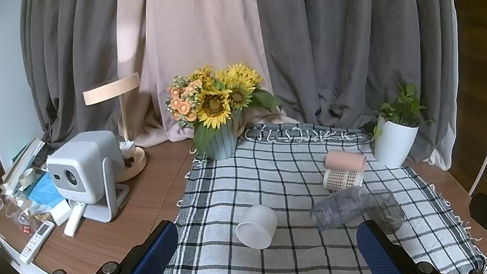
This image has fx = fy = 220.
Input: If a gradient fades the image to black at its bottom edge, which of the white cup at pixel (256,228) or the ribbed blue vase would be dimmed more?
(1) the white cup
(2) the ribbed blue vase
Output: 1
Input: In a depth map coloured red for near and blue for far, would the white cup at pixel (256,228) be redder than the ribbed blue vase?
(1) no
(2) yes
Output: 2
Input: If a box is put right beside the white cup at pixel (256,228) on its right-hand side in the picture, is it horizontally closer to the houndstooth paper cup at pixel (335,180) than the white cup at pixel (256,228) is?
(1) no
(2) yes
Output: 2
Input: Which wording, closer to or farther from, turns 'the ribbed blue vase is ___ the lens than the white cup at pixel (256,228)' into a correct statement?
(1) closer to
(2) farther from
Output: 2
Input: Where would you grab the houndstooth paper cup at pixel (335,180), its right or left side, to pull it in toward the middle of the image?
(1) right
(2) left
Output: 2
